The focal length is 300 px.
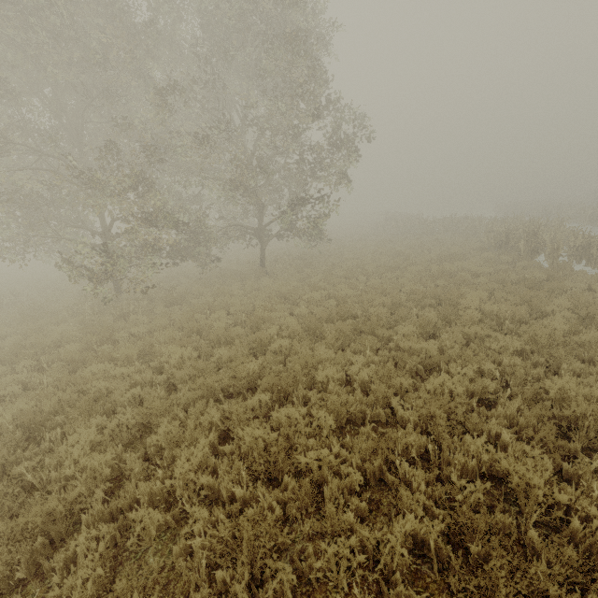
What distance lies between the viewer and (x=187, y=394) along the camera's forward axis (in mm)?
6105

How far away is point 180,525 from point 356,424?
3076 mm

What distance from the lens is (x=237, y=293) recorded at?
13.3 m

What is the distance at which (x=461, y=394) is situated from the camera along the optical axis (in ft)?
18.0

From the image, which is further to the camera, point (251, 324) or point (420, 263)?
point (420, 263)

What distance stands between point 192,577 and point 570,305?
11266 millimetres

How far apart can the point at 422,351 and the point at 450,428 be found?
2.54 metres

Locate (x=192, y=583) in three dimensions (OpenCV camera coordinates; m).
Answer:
(-1.10, 2.96, 3.12)

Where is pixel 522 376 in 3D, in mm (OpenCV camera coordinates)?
(4371, 1506, 5840)

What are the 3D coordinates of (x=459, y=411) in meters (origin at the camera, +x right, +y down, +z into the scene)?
(2.72, 1.91, 5.07)

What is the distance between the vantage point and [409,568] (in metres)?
3.26

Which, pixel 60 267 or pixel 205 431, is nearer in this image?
pixel 205 431

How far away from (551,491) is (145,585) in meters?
4.70

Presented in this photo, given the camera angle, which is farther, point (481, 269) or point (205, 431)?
point (481, 269)

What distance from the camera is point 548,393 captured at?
221 inches

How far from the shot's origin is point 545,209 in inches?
1232

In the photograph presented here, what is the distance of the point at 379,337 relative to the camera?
818 cm

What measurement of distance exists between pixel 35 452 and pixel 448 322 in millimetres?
10002

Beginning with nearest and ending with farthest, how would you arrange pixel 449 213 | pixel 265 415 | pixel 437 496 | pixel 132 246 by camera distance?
pixel 437 496 < pixel 265 415 < pixel 132 246 < pixel 449 213

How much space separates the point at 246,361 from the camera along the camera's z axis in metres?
6.99

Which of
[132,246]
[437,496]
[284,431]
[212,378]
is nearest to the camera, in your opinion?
[437,496]

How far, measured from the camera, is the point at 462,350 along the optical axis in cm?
699

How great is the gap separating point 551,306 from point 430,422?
6.57m
